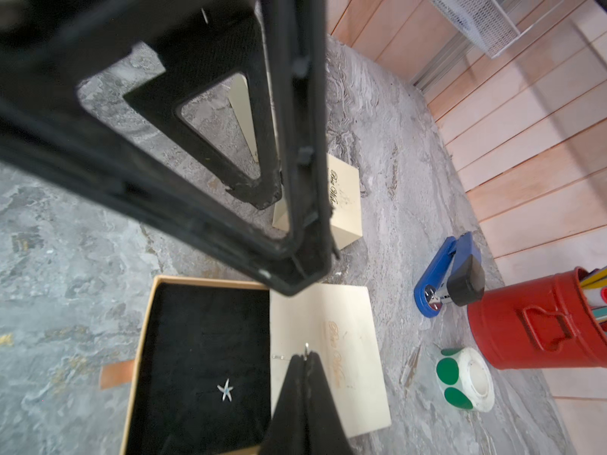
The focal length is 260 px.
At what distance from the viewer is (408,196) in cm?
38.1

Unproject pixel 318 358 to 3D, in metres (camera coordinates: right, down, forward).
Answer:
(0.005, 0.043, 0.090)

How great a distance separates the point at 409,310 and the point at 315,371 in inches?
9.33

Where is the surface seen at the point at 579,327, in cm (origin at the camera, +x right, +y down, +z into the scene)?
(26.9, 9.0, 24.5)

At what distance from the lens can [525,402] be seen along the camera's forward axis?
1.074ft

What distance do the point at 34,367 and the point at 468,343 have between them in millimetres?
395

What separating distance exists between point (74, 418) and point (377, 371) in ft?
0.592

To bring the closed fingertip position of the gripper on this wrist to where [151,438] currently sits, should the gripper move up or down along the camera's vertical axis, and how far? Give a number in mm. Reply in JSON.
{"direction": "down", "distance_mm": 48}

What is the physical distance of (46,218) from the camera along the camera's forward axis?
0.157m

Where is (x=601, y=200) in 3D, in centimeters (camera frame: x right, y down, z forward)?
(44.9, -3.8, 37.6)

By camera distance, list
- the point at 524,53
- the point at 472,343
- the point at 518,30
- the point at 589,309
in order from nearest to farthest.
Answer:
1. the point at 589,309
2. the point at 472,343
3. the point at 518,30
4. the point at 524,53

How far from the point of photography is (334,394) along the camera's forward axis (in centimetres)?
16.6

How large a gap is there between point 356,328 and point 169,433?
0.128 meters

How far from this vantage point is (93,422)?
0.134 meters

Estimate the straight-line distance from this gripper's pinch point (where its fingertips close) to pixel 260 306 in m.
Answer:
0.090

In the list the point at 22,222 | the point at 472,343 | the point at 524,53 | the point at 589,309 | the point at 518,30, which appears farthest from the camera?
the point at 524,53

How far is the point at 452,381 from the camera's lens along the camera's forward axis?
25.2 centimetres

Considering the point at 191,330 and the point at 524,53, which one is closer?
the point at 191,330

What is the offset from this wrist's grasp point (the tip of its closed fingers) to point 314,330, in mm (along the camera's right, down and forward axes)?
(6, 17, 81)

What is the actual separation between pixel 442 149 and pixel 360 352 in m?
0.488

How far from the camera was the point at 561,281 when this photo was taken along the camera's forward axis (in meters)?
0.270

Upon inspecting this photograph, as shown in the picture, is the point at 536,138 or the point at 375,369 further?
the point at 536,138

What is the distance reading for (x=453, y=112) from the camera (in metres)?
0.574

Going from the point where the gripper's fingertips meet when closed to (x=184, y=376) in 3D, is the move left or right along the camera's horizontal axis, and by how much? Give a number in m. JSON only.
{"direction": "left", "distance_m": 0.068}

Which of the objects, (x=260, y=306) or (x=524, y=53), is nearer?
(x=260, y=306)

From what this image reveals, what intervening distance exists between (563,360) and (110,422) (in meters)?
0.390

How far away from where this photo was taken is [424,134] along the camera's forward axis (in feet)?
1.678
